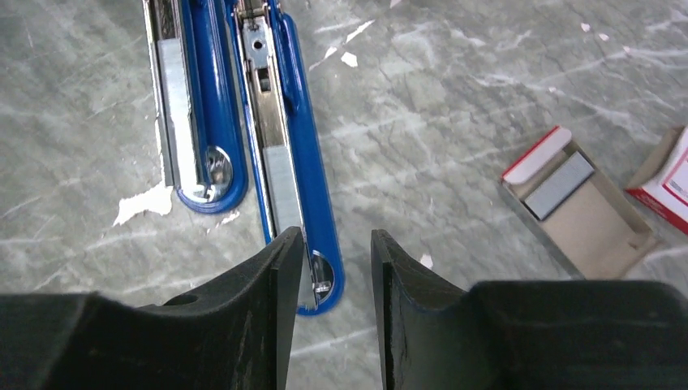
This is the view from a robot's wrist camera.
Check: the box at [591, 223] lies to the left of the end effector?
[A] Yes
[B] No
[B]
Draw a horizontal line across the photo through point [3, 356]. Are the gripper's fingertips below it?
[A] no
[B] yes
[A]
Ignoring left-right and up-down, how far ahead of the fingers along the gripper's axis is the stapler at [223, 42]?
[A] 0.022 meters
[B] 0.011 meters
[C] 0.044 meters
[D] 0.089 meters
[D]
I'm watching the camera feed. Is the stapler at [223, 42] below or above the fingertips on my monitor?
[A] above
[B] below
[A]
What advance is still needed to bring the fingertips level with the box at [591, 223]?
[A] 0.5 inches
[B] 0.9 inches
[B]
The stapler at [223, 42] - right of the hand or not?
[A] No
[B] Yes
[A]
